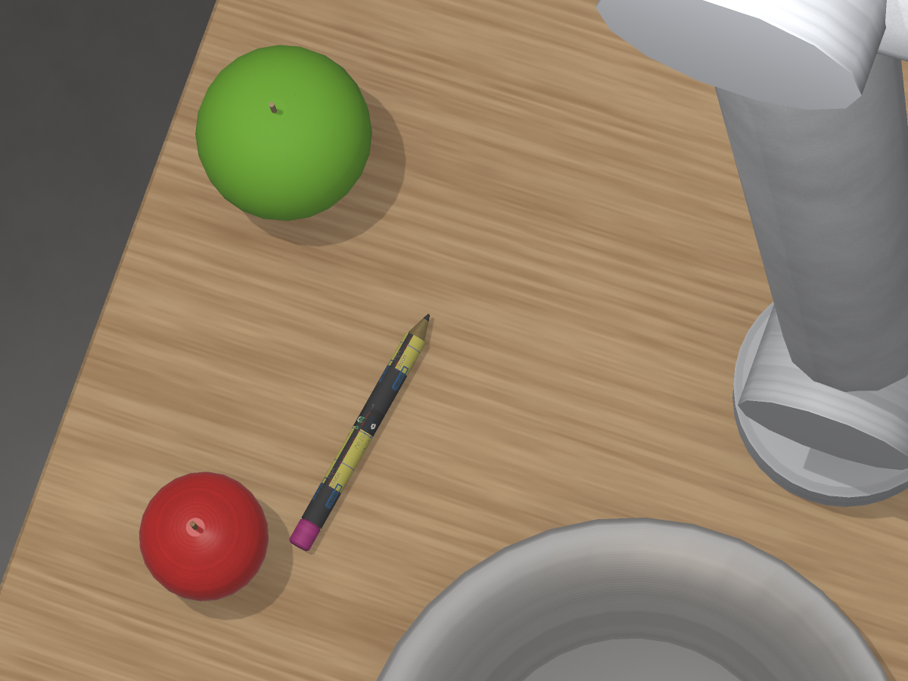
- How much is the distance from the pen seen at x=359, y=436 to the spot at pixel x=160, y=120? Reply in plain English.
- The distance from the pen seen at x=359, y=436 to the spot at pixel x=160, y=120 is 104 centimetres.
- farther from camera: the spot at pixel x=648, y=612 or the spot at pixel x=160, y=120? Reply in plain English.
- Measured from the camera, the farther of the spot at pixel x=648, y=612 and the spot at pixel x=160, y=120 is the spot at pixel x=160, y=120.
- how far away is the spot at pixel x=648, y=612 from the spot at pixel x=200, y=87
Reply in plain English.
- Going straight from the spot at pixel x=200, y=87 to the spot at pixel x=648, y=612 covers 34 centimetres.
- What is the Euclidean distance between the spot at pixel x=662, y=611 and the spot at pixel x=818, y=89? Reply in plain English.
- The straight-line distance between the spot at pixel x=662, y=611 and the spot at pixel x=818, y=89 is 62 centimetres.
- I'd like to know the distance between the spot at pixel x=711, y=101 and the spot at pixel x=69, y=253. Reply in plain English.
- Taking depth into account, the spot at pixel x=711, y=101 and the spot at pixel x=69, y=253 are 104 centimetres apart.
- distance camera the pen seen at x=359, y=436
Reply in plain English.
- Seen from the camera, the pen seen at x=359, y=436 lies at a depth of 154 centimetres.
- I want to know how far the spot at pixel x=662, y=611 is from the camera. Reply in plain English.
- The spot at pixel x=662, y=611 has a depth from the camera of 152 centimetres.
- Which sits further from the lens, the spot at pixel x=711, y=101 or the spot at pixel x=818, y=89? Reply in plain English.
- Of the spot at pixel x=818, y=89 and the spot at pixel x=711, y=101, the one farther from the camera is the spot at pixel x=711, y=101.
